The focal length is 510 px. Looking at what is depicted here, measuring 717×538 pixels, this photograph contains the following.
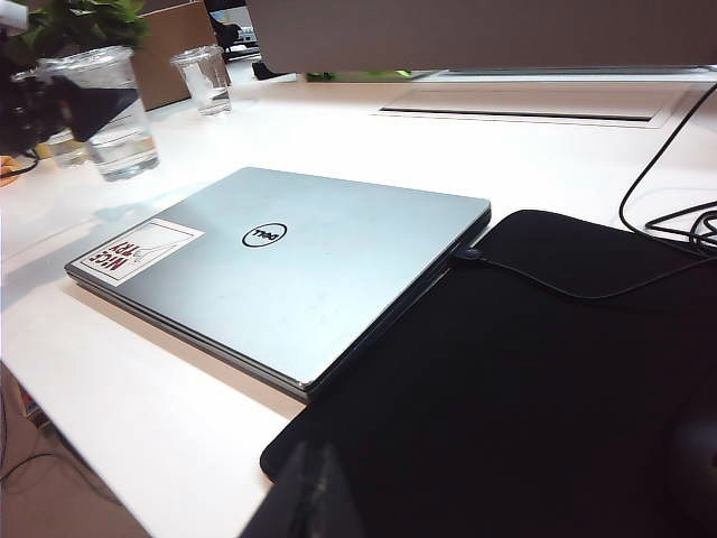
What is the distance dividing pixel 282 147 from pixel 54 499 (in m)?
1.058

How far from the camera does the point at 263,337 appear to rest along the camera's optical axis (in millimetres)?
323

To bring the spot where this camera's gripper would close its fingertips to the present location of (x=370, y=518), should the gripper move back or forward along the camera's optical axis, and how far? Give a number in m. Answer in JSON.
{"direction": "forward", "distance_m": 0.126}

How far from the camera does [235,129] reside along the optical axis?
2.703 feet

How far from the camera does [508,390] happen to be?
0.869ft

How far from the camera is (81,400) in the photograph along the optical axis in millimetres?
336

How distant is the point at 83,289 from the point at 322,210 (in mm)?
230

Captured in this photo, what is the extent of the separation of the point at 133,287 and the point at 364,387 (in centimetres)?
23.0

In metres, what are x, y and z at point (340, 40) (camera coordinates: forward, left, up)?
(0.899, 0.044, 0.398)

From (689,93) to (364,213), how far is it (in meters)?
0.409

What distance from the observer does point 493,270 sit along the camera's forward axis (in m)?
0.356

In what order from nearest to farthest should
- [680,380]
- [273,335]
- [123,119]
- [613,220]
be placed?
[680,380]
[273,335]
[613,220]
[123,119]

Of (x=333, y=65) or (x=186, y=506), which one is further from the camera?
(x=333, y=65)

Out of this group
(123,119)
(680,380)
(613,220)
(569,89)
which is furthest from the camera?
(569,89)

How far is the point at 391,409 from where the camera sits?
269 millimetres

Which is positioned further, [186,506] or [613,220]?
[613,220]

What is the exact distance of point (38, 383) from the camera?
0.362 metres

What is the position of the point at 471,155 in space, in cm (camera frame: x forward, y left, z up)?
(55.0, -11.5, 12.1)

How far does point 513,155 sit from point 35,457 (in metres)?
1.414

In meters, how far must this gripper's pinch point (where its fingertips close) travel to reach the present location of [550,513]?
0.155

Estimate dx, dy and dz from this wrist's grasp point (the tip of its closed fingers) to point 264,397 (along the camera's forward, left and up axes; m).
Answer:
(0.209, 0.051, -0.041)

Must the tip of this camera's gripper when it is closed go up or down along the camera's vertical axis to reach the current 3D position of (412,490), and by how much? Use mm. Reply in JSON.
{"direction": "down", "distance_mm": 62}

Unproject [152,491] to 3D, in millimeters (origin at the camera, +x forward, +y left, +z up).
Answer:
(265, 110, -116)

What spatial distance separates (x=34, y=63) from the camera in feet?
2.734

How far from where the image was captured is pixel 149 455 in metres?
0.285

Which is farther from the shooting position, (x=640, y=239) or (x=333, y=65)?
(x=333, y=65)

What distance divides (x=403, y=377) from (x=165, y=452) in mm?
139
